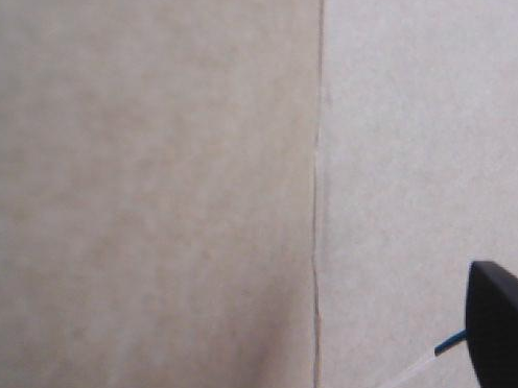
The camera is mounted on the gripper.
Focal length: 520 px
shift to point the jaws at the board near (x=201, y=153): left by 0.030m; up by 0.032m
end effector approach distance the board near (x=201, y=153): 0.015m
